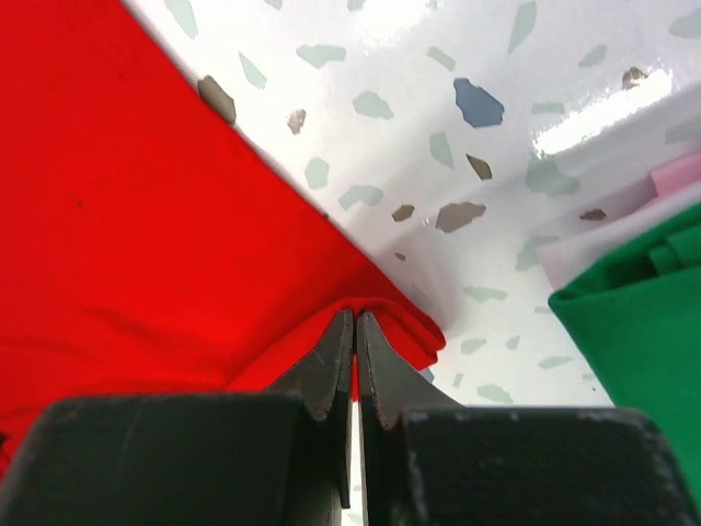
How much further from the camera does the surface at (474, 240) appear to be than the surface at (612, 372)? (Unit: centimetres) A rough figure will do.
about 6 centimeters
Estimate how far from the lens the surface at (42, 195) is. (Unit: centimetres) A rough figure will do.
about 22 centimeters
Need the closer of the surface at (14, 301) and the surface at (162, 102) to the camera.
the surface at (162, 102)
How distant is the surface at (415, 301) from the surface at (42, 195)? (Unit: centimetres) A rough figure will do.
about 20 centimeters
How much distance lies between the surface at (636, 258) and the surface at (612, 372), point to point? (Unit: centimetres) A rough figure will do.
about 3 centimeters
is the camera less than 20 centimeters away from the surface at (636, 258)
yes
